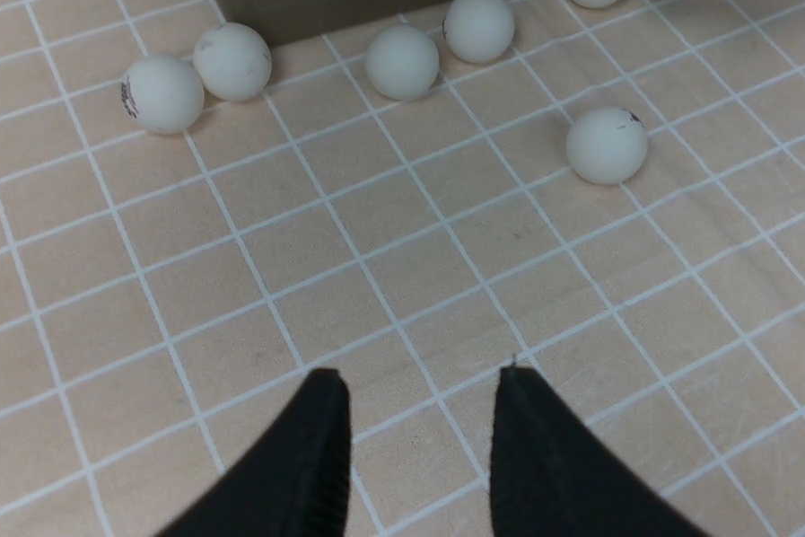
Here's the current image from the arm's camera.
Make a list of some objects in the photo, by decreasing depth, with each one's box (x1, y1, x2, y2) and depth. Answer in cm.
1. white ball: [364, 23, 440, 101]; 41.9 cm
2. white ball: [193, 22, 272, 102]; 41.0 cm
3. white ball: [121, 56, 206, 135]; 39.8 cm
4. white ball: [565, 107, 648, 185]; 39.6 cm

